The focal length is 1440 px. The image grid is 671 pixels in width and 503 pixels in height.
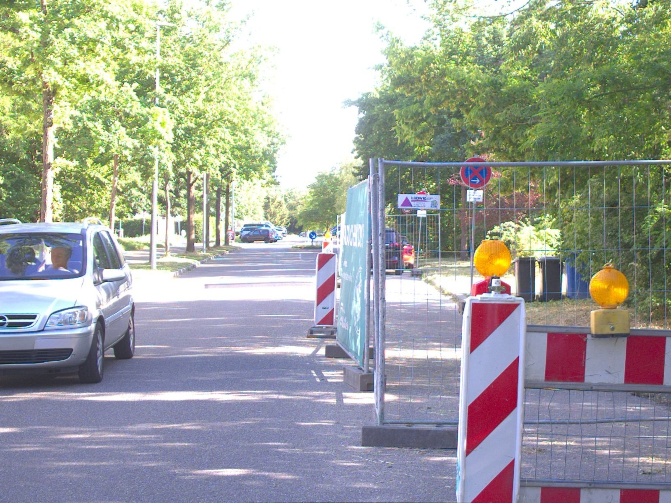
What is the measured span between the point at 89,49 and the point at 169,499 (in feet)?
73.2

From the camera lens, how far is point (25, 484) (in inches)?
342

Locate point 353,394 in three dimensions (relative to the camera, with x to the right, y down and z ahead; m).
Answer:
(0.17, 1.32, 13.35)

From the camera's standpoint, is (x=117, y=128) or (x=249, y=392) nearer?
(x=249, y=392)

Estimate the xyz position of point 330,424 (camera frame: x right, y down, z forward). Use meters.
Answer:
(-0.04, 1.34, 11.25)

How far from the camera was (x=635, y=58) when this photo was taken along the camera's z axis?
18025 mm

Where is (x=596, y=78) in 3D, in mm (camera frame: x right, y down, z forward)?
(3287, -2168, 18025)

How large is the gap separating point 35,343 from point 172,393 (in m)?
1.53

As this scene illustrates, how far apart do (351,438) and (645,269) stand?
10637 millimetres

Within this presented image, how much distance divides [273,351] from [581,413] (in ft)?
20.0

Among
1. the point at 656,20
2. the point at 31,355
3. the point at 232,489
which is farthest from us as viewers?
the point at 656,20

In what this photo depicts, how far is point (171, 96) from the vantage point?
151 ft

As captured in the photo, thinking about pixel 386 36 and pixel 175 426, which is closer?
pixel 175 426

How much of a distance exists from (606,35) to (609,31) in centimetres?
28

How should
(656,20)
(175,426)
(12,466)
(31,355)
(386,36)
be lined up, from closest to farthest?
1. (12,466)
2. (175,426)
3. (31,355)
4. (656,20)
5. (386,36)

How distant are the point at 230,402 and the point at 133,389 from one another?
1.54m

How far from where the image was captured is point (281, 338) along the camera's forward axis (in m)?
19.7

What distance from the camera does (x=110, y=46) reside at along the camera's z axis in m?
29.8

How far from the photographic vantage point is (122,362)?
16.5m

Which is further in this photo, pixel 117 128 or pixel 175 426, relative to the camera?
pixel 117 128

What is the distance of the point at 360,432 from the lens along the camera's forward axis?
10849 millimetres

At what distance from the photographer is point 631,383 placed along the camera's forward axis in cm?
704

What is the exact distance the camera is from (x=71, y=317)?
14.2 metres
